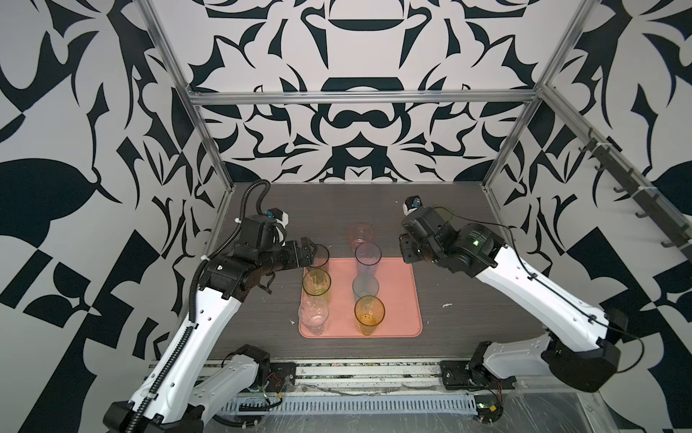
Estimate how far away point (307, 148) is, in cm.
114.3
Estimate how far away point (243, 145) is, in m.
1.130
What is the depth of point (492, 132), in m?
1.104
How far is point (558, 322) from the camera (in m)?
0.418
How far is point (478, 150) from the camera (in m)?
1.166
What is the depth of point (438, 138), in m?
1.125
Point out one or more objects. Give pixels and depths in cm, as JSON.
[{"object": "tall clear glass", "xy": [314, 315], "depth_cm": 85.0}, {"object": "teal glass", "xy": [363, 284], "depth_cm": 85.0}, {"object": "tall blue glass", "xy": [367, 266], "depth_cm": 86.2}, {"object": "tall yellow glass", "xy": [367, 314], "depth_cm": 85.4}, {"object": "short pink glass", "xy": [359, 236], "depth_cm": 103.7}, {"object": "tall green glass", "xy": [316, 282], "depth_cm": 87.2}]
